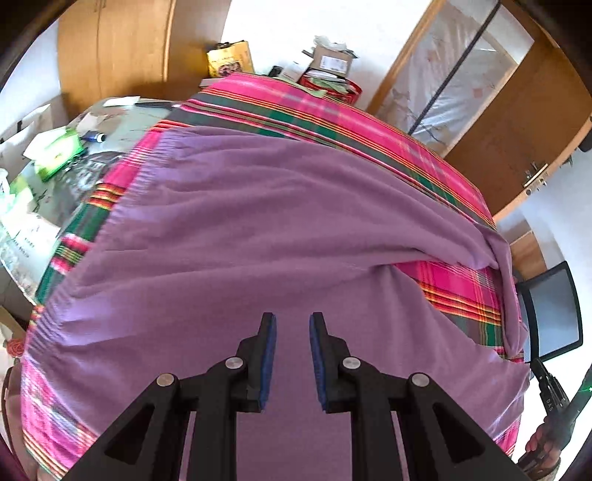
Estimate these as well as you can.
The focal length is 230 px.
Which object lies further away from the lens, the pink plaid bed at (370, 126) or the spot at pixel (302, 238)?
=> The pink plaid bed at (370, 126).
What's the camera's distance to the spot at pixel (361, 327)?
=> About 179 millimeters.
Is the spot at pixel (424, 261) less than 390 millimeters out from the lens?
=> Yes.
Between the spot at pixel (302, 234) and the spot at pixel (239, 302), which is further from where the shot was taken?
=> The spot at pixel (302, 234).
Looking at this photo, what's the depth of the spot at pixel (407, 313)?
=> About 196 millimeters.
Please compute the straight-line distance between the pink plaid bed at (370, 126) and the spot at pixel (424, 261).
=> About 316 millimeters.
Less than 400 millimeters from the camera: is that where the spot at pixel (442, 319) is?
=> Yes.
